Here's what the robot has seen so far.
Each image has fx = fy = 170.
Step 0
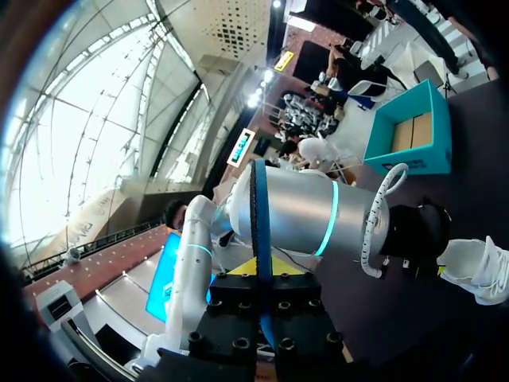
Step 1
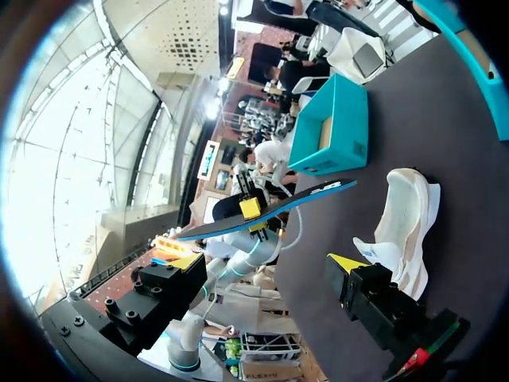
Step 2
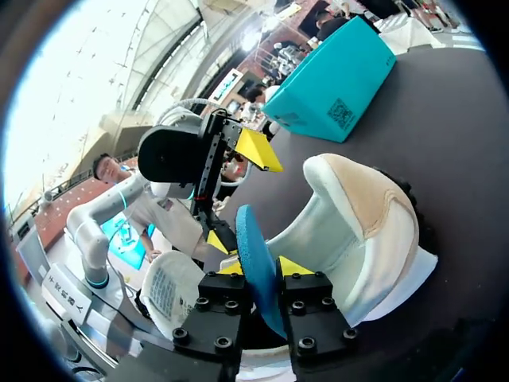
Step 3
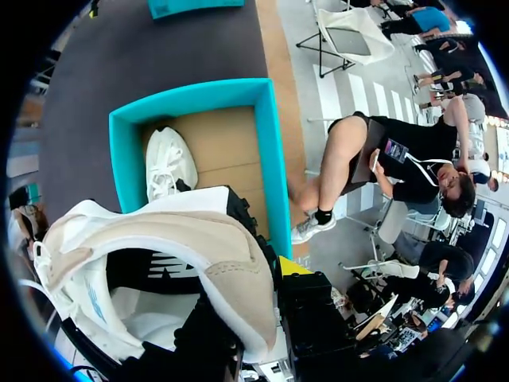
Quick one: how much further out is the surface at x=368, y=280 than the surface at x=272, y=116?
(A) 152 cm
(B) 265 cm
(A)
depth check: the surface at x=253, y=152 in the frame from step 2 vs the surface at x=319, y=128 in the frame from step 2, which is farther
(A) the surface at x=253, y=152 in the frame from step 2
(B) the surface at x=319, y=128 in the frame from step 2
(B)
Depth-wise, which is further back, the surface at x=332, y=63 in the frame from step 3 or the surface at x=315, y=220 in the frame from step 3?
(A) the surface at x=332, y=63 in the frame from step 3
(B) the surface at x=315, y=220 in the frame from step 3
(A)
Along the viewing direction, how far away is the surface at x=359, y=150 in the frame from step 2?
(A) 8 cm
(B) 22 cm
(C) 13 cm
(B)
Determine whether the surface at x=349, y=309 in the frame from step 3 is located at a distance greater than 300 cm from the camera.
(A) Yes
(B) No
(B)
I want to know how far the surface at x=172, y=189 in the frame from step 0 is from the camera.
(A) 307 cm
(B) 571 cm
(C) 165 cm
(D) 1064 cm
(B)
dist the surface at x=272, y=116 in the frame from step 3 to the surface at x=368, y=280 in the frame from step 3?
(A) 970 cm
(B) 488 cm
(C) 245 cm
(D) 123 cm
(C)
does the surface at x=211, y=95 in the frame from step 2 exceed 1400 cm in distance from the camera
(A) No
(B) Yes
(A)
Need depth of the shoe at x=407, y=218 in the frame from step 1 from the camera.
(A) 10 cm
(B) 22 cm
(B)
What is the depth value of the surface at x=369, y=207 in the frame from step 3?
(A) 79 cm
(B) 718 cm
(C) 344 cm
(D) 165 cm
(D)
